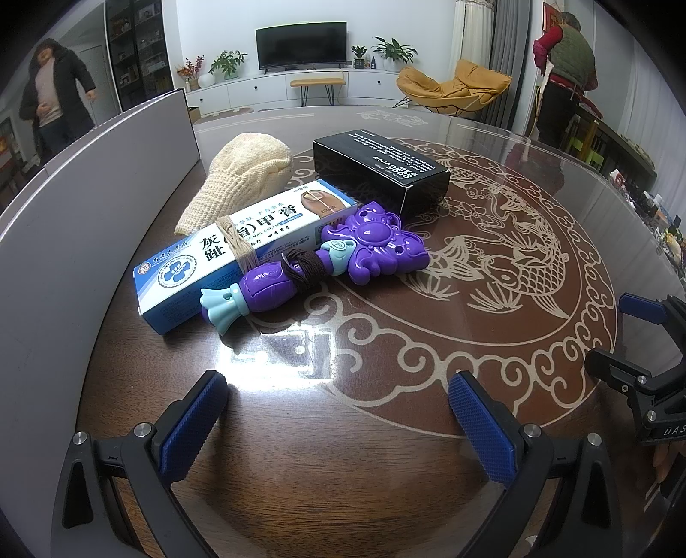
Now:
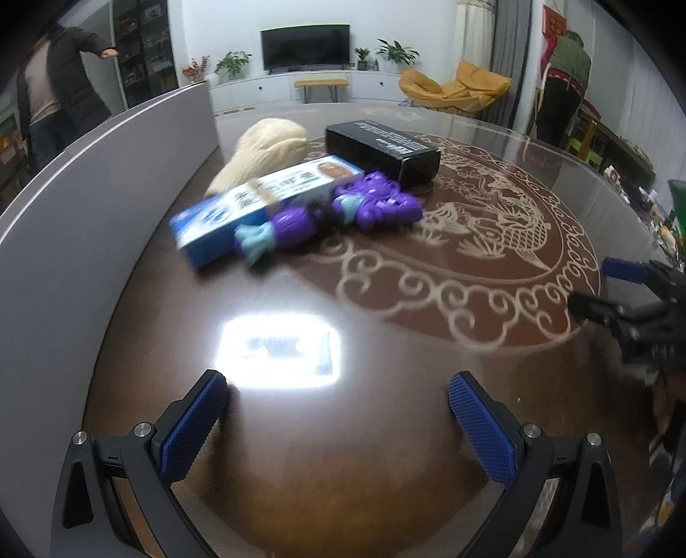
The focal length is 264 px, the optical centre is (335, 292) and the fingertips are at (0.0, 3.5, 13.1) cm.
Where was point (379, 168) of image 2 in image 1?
[376, 194]
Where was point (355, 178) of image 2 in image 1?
[346, 213]
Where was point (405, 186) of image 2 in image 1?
[407, 215]
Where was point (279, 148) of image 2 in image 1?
[256, 172]
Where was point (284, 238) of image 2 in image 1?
[257, 303]
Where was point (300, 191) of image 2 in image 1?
[278, 235]
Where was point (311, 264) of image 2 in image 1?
[293, 334]
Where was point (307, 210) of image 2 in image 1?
[285, 266]
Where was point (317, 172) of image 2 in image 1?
[299, 206]
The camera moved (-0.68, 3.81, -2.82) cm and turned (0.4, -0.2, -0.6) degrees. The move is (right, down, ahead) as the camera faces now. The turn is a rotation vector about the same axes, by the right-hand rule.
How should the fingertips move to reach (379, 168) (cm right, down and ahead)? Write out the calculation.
In image 1: (376, 194)
Lens distortion: too large to triangulate
Depth ≈ 21.0 cm
Right of the camera ≈ 3.8 cm
Down from the camera ≈ -10.8 cm
Offset = (right, down, depth) - fingertips = (3.8, -10.8, 21.0) - (0.0, 3.5, 13.1) = (3.8, -14.3, 7.9) cm
Would the fingertips close on that exact spot? no
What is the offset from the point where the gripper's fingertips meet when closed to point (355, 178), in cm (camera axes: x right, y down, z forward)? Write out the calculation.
In image 1: (346, 213)
Lens distortion: too large to triangulate
Depth ≈ 18.7 cm
Right of the camera ≈ 1.5 cm
Down from the camera ≈ -8.6 cm
Offset = (right, down, depth) - fingertips = (1.5, -8.6, 18.7) - (0.0, 3.5, 13.1) = (1.5, -12.1, 5.6) cm
Would the fingertips close on that exact spot? no
